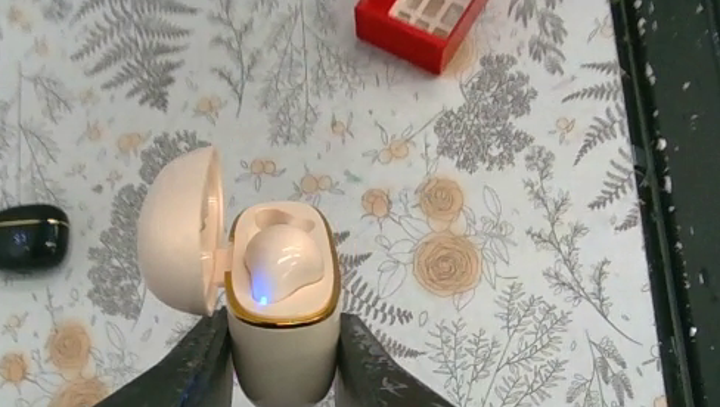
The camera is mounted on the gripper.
I want the depth gap: how far behind the point at [227, 372] is the point at [394, 258]? 26.4 cm.
In this image, is the point at [539, 180] over 30 cm away from the camera? Reply YES or NO. YES.
From where this photo was taken, how far away is the point at [489, 28]? 44.1 cm.
depth of the point at [89, 277] 39.1 cm.
Is the point at [357, 336] at less than 20 cm from the camera? Reply YES or NO. YES.
Could you estimate how far the point at [371, 308] is from the camera? 37.7 cm.
